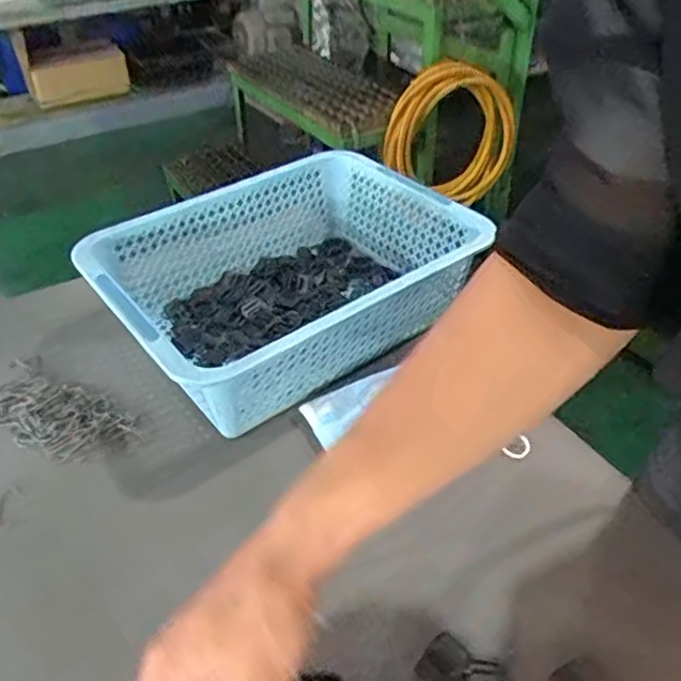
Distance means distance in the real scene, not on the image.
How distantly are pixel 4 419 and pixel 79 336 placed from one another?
0.137m

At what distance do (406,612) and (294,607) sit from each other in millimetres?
240

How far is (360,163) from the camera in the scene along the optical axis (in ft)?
2.743

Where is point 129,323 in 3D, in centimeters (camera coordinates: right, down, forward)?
(-19.4, -1.6, 57.7)

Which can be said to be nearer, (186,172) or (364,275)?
(364,275)

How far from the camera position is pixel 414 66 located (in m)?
2.359

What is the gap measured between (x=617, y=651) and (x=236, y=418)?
0.361m

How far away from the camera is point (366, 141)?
1584 mm

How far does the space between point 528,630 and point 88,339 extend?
552 mm

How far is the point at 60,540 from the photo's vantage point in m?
0.542

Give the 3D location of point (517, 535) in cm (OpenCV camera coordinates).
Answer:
(15.0, 16.4, 54.0)

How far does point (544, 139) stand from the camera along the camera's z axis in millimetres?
1966

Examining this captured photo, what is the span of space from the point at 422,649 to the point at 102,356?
462 millimetres

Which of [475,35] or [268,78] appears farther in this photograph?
[268,78]

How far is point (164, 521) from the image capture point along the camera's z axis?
1.817 ft

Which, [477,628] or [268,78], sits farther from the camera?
[268,78]

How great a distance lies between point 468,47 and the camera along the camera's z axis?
164.5cm

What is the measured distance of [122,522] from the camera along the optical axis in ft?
1.803

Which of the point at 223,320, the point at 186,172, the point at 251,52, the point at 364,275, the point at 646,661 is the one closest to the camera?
the point at 646,661

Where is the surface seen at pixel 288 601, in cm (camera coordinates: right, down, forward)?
(-2.3, 11.2, 27.2)

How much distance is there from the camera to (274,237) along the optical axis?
2.791ft

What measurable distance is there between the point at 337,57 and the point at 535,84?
911 millimetres

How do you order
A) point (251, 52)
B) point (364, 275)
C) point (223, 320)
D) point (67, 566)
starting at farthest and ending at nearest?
point (251, 52) > point (364, 275) > point (223, 320) > point (67, 566)
